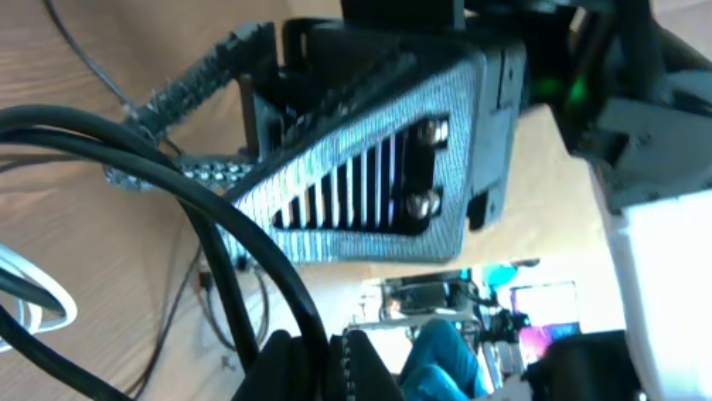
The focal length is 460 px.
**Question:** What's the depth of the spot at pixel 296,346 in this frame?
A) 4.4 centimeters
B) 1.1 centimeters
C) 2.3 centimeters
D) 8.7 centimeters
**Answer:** D)

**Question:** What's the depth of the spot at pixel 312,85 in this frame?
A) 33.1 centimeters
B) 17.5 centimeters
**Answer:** B)

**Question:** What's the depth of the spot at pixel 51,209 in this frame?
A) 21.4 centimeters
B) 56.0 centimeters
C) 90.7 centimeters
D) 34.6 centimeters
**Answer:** D)

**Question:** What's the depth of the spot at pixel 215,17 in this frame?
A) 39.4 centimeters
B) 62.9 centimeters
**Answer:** B)

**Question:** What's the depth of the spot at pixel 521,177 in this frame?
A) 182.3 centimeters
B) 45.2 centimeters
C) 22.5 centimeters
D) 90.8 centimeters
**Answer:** D)

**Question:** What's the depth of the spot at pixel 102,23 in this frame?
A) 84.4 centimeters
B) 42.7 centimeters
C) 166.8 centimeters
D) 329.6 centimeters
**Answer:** B)

